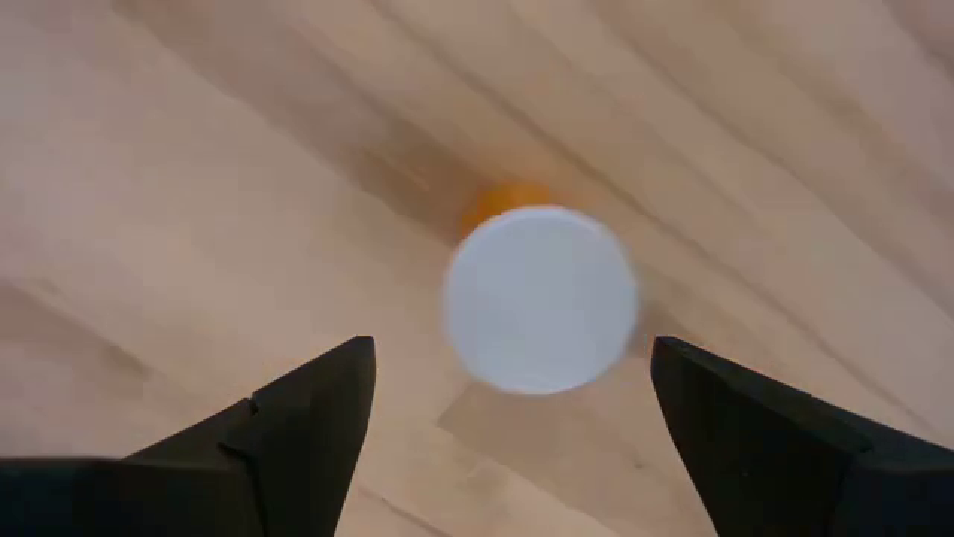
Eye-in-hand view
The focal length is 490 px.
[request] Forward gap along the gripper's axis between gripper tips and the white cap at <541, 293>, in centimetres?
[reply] 0.6 centimetres
